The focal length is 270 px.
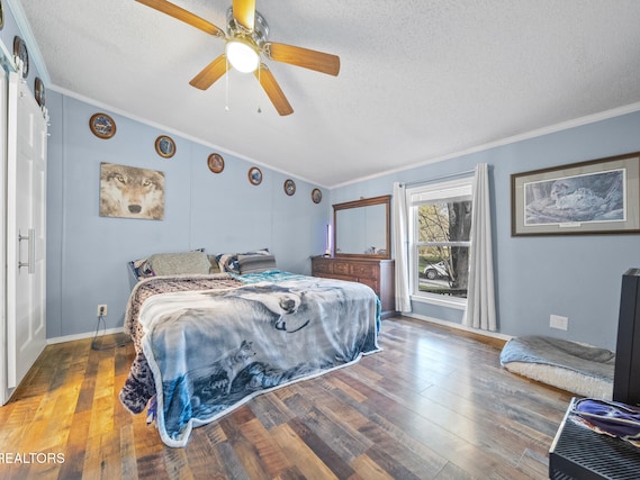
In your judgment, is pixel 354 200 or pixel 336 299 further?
pixel 354 200

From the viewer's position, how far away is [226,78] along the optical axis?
8.09 ft

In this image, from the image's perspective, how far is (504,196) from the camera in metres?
3.02

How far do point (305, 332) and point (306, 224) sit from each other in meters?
3.05

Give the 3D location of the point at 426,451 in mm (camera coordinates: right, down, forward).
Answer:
(556, 1100, 1398)

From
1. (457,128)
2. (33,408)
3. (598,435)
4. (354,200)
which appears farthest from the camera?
(354,200)

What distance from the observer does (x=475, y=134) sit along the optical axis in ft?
9.60

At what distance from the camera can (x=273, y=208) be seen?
4.65m

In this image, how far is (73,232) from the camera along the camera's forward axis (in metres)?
3.03

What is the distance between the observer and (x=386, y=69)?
7.03 feet

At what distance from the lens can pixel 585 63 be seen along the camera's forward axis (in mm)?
1853

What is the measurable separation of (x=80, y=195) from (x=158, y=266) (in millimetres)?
1145

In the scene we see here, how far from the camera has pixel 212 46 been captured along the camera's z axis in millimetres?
2216

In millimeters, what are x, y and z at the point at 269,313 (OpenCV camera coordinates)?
(-382, 551, 2039)

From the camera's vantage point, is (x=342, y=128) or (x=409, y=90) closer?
(x=409, y=90)

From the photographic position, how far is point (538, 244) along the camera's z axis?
109 inches

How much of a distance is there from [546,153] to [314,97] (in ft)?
7.91

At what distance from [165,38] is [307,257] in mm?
3659

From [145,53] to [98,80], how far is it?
85 cm

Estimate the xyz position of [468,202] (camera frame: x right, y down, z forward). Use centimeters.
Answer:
(193, -48, 349)

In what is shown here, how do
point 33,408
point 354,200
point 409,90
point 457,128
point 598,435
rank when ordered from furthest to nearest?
point 354,200, point 457,128, point 409,90, point 33,408, point 598,435

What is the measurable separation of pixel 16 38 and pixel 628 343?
4001mm
